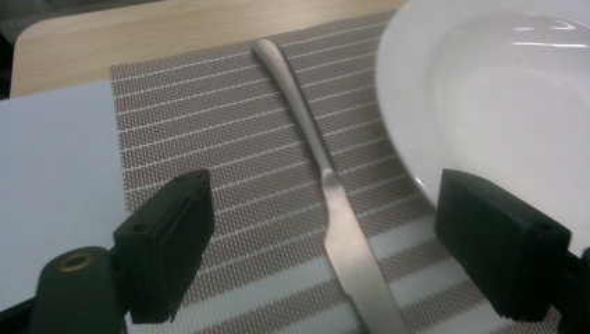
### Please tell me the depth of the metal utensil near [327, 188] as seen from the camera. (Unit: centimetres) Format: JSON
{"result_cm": 16.0}

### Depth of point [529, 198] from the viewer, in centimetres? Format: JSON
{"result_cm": 15.8}

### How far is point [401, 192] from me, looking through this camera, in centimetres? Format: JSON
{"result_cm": 16.1}

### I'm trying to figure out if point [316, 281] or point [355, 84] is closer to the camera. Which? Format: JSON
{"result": "point [316, 281]"}

